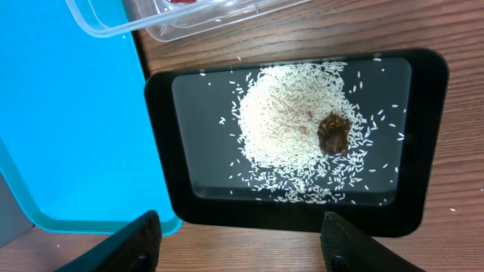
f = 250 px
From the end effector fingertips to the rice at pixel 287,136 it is 18.6 cm.
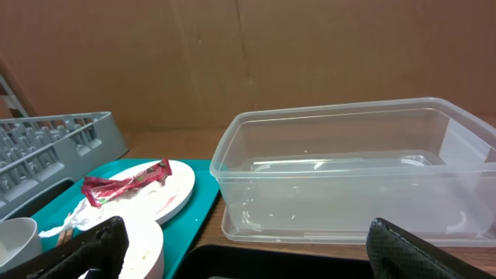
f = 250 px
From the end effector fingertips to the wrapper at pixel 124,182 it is 34.9 cm.
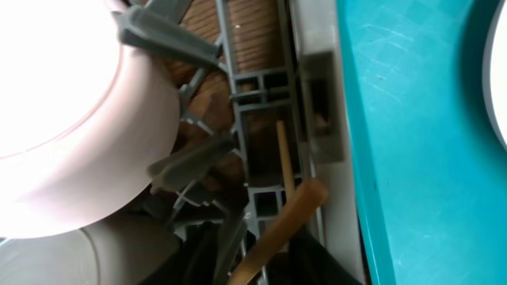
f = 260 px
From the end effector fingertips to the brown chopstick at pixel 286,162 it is 7.0 cm.
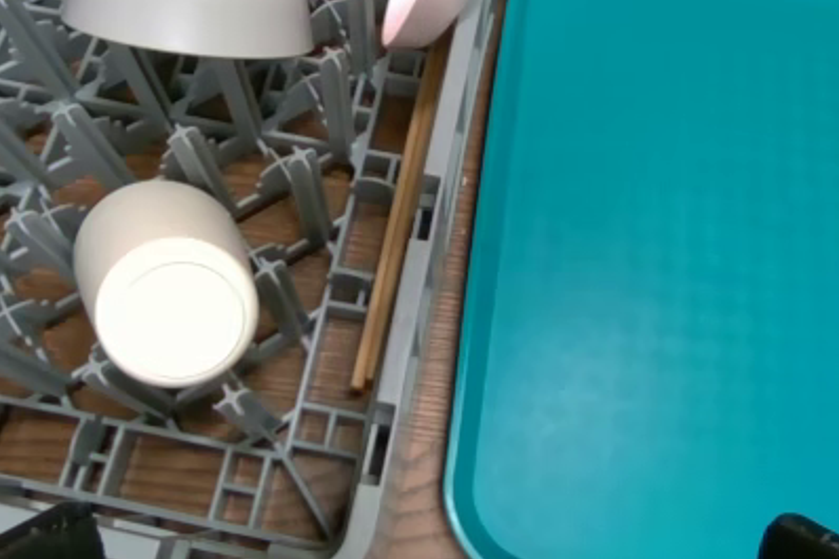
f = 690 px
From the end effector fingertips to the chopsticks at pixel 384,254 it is 25.6 cm.
